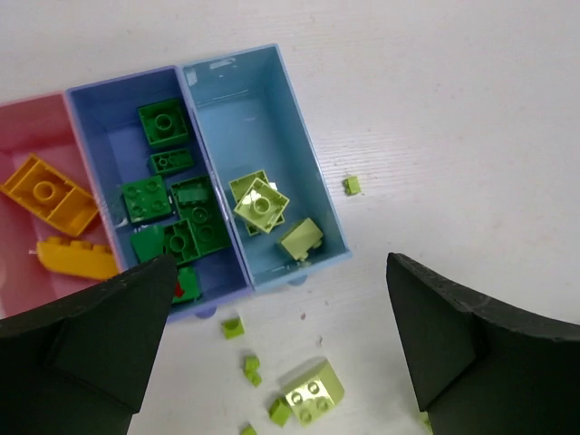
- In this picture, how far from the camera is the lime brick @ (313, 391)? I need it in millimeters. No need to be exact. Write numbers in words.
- two hundred ninety-one millimetres
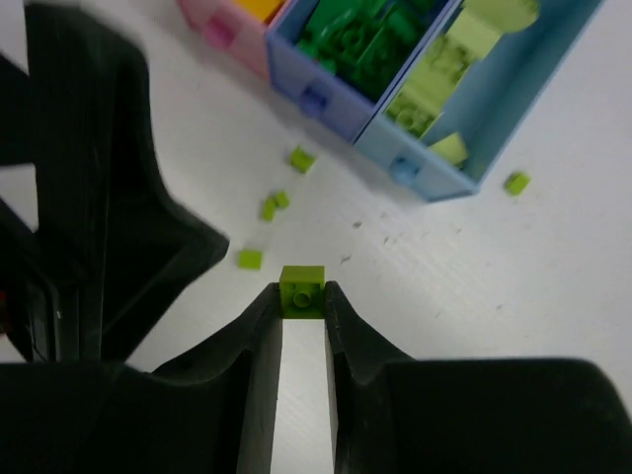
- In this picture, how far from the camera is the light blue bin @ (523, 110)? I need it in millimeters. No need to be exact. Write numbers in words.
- two hundred thirty-two millimetres
